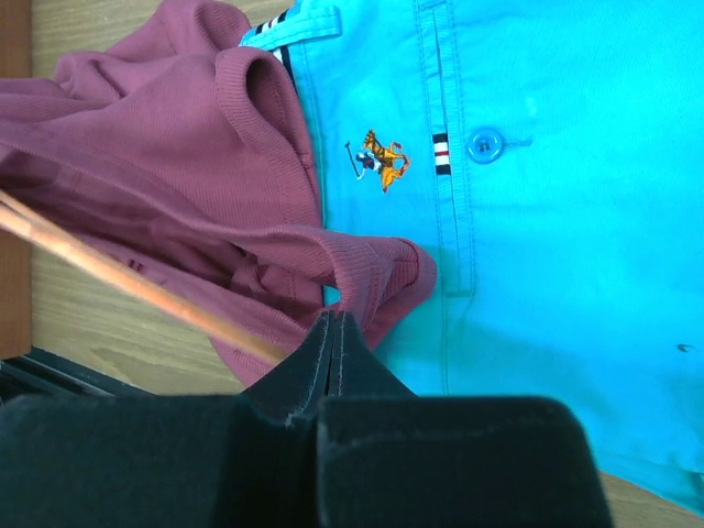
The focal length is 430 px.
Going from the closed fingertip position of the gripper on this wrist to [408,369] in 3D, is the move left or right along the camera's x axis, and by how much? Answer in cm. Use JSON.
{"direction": "right", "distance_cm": 3.1}

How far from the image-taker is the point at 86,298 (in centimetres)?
36.4

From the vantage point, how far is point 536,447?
0.031 m

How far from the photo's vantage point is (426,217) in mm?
205

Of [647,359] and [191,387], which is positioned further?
[191,387]

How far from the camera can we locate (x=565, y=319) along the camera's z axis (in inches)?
7.08

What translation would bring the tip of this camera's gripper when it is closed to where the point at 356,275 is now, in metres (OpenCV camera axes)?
(0.007, -0.016, 0.009)

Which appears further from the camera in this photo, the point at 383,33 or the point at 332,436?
the point at 383,33

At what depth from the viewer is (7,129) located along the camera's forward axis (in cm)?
21.7

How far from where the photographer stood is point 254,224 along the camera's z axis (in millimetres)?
221

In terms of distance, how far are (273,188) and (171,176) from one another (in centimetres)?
5.2

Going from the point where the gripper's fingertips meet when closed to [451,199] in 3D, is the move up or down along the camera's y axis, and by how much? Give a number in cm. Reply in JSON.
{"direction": "up", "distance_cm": 5.1}

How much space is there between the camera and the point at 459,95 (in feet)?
0.636

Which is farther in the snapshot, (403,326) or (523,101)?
(403,326)

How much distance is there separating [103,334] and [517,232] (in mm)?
336

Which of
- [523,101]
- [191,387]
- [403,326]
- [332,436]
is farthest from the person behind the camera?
[191,387]

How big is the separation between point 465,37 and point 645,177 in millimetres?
94

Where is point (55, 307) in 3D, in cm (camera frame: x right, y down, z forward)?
(-26.9, 3.7, 38.4)

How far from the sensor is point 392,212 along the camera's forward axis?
0.211 meters

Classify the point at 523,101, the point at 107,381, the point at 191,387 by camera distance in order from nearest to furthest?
the point at 523,101 → the point at 191,387 → the point at 107,381

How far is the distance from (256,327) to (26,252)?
1.041ft

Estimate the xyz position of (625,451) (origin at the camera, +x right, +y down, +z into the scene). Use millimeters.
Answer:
(107, 73, 169)

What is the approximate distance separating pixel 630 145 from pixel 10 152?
296 mm

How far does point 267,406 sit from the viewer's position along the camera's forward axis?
0.073m

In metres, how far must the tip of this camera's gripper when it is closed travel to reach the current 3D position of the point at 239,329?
0.069

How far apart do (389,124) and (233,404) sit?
0.191 metres

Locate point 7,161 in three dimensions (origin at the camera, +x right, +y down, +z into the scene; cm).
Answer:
(-18.6, -5.6, 22.8)
